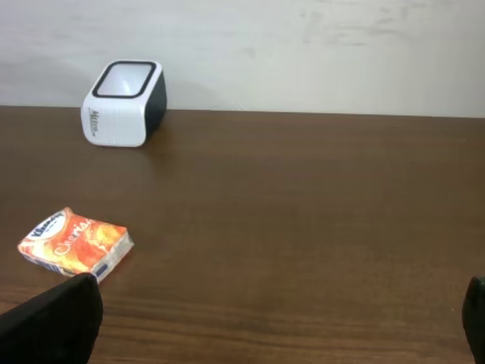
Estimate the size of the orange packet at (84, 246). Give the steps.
Actual size ≈ 8.1 cm
Edges: (33, 229), (119, 259)
Size in pixels = √((119 - 33)² + (259 - 229)²) = 91 px
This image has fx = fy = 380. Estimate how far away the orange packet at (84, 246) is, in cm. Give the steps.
Distance = focal length · actual size / size in pixels = 380 · 8.1 / 91 = 33.8 cm
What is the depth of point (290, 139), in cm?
54.8
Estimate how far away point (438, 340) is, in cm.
26.9
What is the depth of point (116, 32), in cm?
58.6
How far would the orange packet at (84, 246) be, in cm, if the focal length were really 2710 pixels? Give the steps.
Distance = focal length · actual size / size in pixels = 2710 · 8.1 / 91 = 241.2 cm
